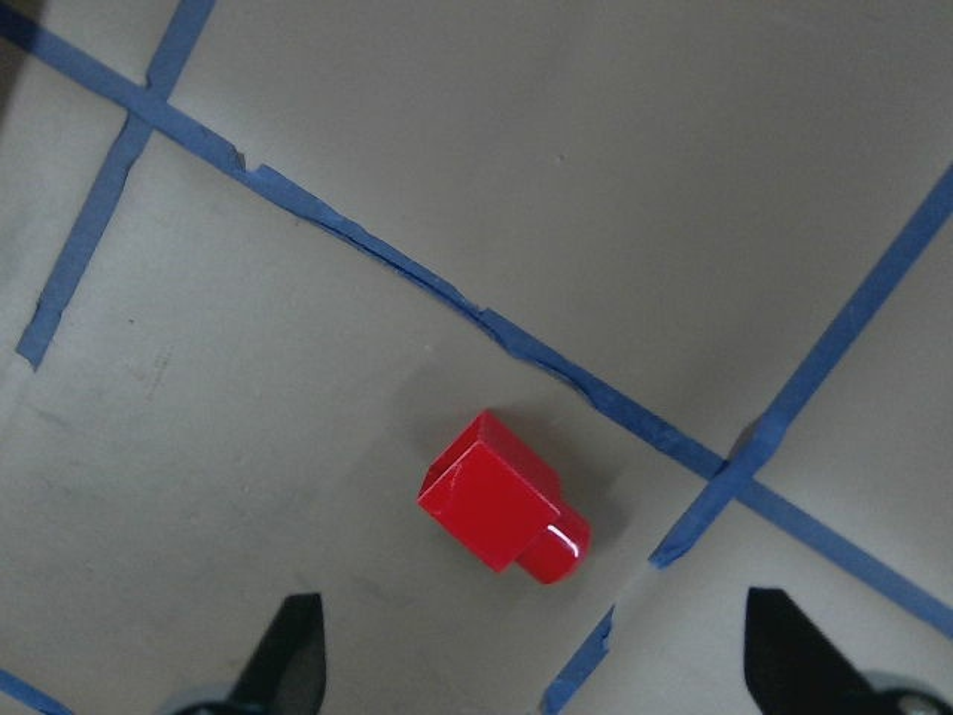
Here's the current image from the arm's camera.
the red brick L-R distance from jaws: 0.2 inches to the left
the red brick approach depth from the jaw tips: 2.3 inches
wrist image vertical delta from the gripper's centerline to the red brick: 0.3 inches up
